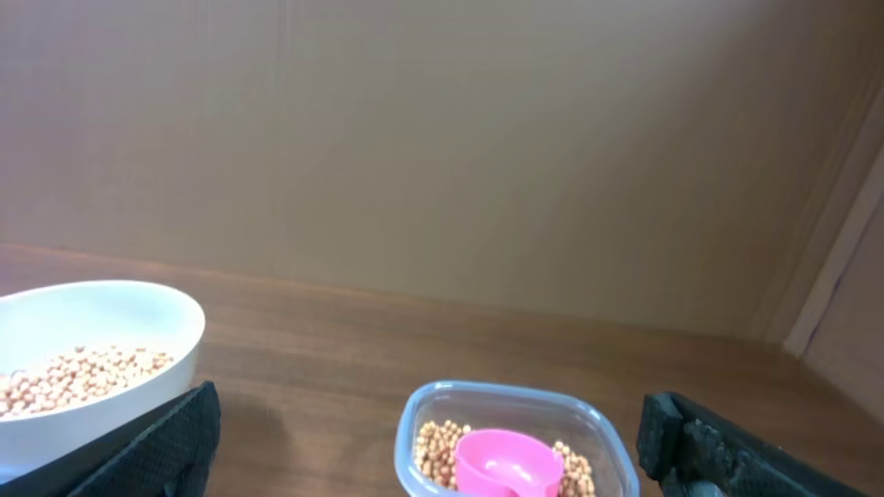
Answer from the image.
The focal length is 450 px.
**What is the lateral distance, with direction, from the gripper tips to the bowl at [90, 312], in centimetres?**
29.3 centimetres left.

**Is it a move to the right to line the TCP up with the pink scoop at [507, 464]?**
Yes.

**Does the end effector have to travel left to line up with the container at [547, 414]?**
No.

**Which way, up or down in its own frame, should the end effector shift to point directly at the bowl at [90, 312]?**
Down.

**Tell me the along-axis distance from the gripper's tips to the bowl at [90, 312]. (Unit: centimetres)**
24.2 centimetres.

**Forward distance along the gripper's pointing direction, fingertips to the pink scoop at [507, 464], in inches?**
6.5 inches.

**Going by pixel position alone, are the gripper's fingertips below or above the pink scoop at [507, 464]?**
Above.

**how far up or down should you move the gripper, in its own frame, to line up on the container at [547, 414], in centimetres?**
20.1 centimetres down.

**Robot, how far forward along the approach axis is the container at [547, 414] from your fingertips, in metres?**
0.201 metres.

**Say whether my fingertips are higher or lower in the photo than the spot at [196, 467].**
Higher.

